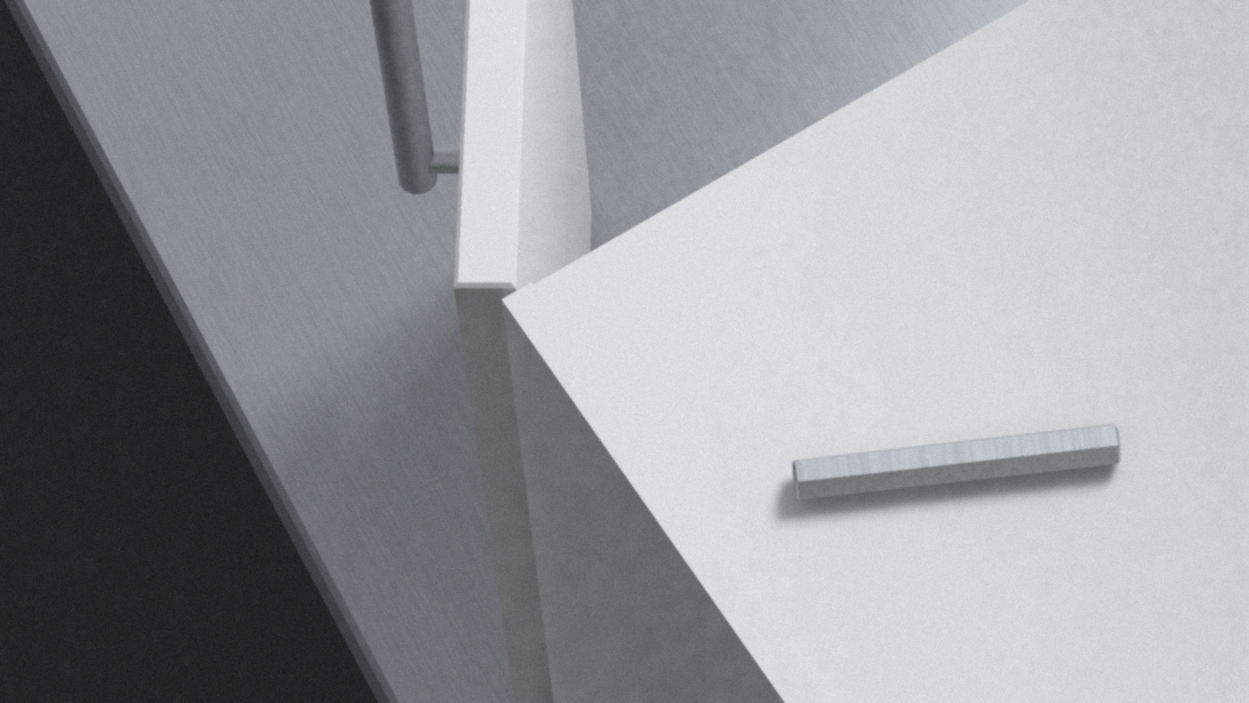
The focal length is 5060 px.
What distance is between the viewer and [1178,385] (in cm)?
111.8

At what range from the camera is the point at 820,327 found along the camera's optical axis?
1.128 metres

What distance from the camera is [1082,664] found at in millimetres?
1089

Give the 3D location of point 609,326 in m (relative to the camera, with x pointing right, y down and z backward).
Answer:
(-0.003, -0.006, -1.130)

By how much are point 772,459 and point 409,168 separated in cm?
28.9

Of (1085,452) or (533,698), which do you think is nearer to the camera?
(1085,452)

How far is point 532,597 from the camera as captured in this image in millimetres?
1290

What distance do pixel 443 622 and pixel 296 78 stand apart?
18.3cm

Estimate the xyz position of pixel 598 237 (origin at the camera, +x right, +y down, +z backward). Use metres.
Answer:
(-0.008, -0.033, -1.471)

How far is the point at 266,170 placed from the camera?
1.485 metres

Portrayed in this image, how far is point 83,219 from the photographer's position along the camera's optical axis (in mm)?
2190

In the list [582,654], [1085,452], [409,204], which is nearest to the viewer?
[1085,452]

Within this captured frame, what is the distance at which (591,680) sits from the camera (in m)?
1.276

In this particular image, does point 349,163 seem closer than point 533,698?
No

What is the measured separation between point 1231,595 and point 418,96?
33.5 cm

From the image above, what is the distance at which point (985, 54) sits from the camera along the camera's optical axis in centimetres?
115.8

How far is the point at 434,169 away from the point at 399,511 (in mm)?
109

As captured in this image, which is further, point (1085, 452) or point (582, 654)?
point (582, 654)

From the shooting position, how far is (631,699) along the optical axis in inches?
48.92

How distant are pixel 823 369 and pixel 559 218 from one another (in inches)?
7.82

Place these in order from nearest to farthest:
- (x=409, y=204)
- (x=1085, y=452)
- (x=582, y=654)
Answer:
(x=1085, y=452) → (x=582, y=654) → (x=409, y=204)

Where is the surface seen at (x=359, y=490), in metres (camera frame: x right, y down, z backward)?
(-0.075, 0.039, -1.437)

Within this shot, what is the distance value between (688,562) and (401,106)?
10.96 inches
